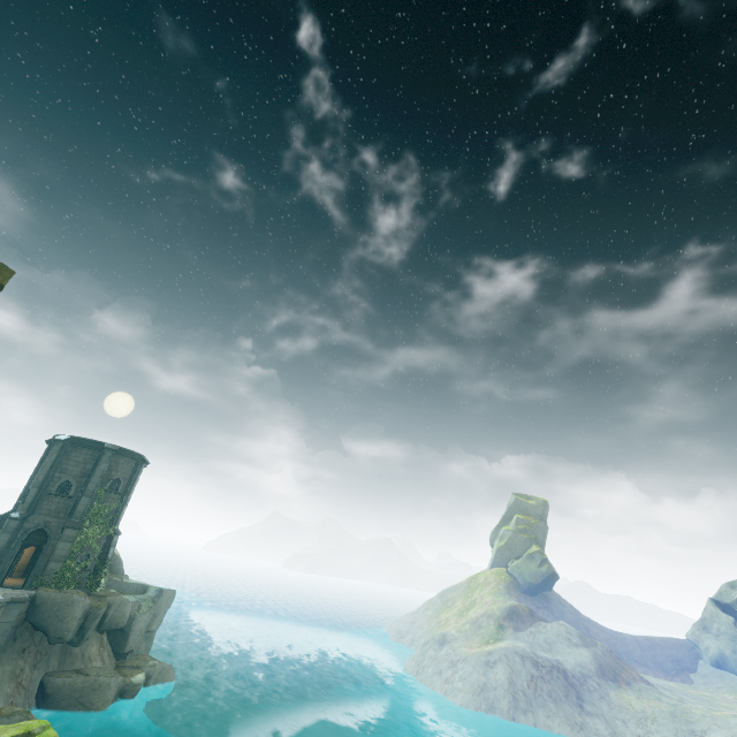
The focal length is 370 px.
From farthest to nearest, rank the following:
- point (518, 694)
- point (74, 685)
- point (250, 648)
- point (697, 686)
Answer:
1. point (250, 648)
2. point (697, 686)
3. point (518, 694)
4. point (74, 685)

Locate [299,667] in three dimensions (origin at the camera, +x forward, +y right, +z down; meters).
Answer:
(56.94, -10.59, 46.17)

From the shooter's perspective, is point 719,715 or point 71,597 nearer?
point 71,597

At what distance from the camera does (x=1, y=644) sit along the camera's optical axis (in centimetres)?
2005

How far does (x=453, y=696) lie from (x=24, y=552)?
3762 cm

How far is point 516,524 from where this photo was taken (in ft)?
218

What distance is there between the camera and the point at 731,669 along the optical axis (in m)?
44.4

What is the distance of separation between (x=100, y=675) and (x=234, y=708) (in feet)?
108

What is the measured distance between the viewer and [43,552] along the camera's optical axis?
24562 millimetres

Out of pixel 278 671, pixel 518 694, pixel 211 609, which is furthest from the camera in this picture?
pixel 211 609

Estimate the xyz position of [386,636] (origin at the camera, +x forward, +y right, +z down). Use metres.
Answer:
(61.50, 2.98, 44.68)

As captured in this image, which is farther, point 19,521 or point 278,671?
point 278,671

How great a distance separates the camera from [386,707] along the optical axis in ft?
120

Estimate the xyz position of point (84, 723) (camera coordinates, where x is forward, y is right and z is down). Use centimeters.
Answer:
(2069, -1594, 1994)

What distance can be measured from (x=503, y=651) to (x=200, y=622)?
61698 mm

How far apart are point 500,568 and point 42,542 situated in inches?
2435

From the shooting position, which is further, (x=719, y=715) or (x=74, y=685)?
(x=719, y=715)

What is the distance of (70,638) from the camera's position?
22797 millimetres

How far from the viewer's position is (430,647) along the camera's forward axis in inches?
1603

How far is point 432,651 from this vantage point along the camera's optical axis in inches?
1585

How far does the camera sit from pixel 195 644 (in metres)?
64.2

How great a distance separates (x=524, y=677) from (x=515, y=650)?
8.53ft

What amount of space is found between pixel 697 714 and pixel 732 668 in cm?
2292
